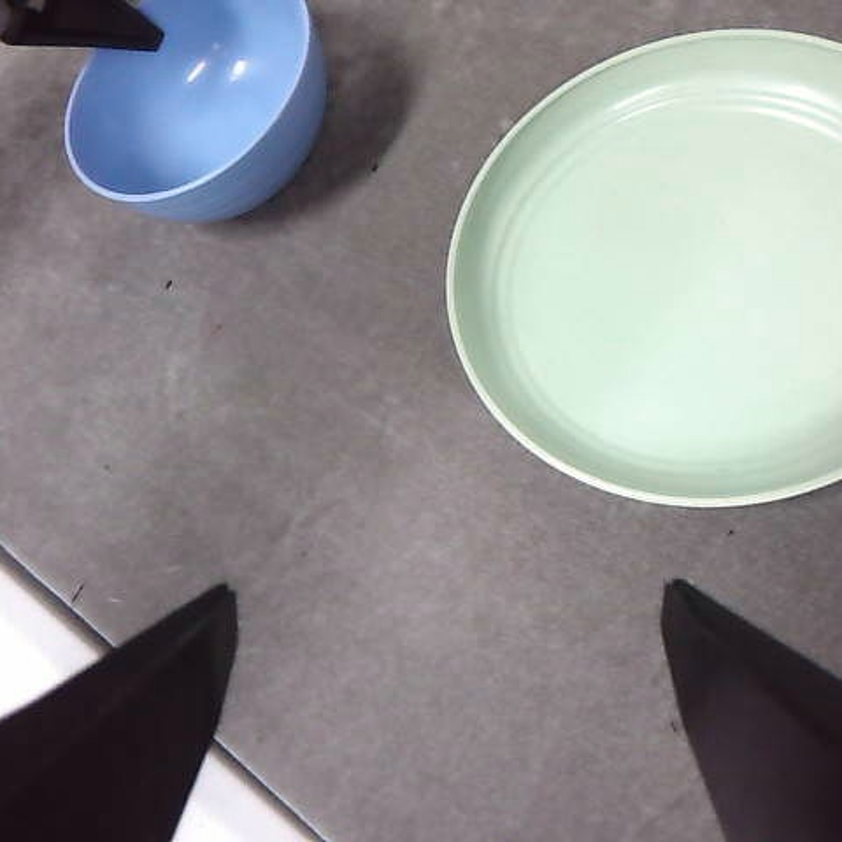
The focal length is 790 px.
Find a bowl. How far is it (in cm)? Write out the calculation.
Position in the image: (199, 106)
Edges: (65, 111), (323, 111)
Apparent size = 323 − 65 = 258 px
True size ≈ 12.6 cm
Distance = focal length × true size ÷ apparent size = 790 × 12.6 ÷ 258 = 38.6 cm
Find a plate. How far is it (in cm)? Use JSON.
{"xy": [734, 264], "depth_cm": 32.1}
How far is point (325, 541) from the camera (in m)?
0.338
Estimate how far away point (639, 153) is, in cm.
35.1
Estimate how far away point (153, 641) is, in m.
0.101
